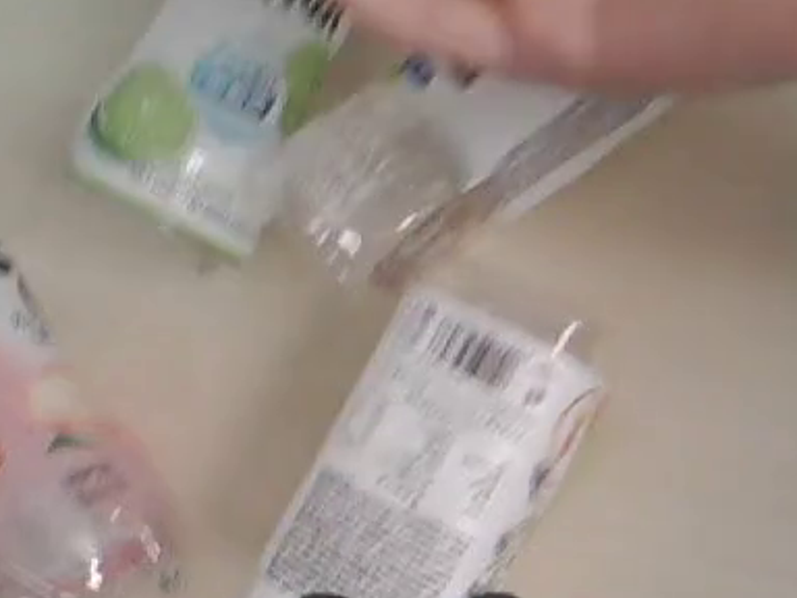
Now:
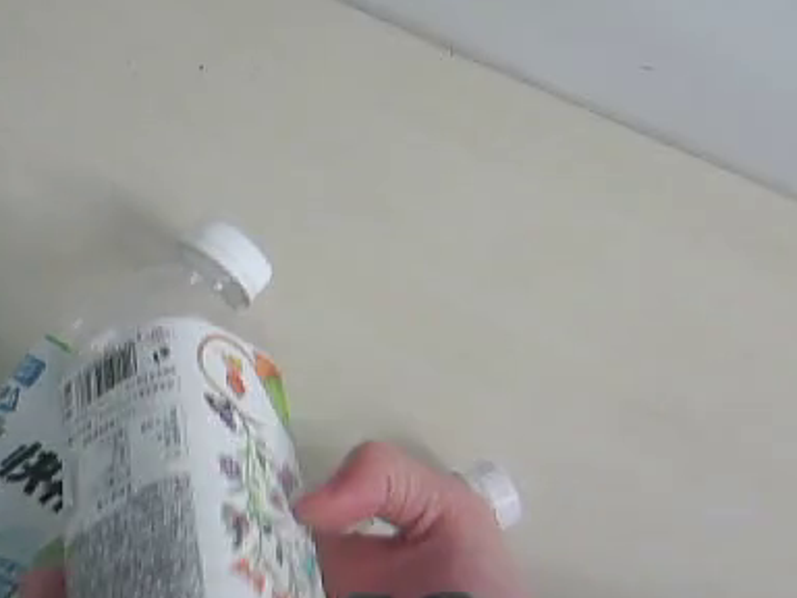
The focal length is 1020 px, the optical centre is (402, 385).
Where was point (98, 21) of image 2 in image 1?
out of view
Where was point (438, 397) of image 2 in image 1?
out of view
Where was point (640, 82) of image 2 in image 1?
out of view
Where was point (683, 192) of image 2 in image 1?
out of view
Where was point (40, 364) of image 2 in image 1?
out of view
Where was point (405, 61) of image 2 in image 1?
out of view
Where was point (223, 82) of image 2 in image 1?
out of view
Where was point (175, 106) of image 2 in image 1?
out of view
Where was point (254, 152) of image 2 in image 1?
out of view
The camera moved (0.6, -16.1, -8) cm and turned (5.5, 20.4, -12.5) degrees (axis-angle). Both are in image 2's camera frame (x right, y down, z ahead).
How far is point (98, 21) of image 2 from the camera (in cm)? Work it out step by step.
Same point in image 1: out of view, so can't triangulate
Estimated depth ≈ 52.2 cm
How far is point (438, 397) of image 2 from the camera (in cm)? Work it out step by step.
Same point in image 1: out of view, so can't triangulate
Estimated depth ≈ 48.3 cm
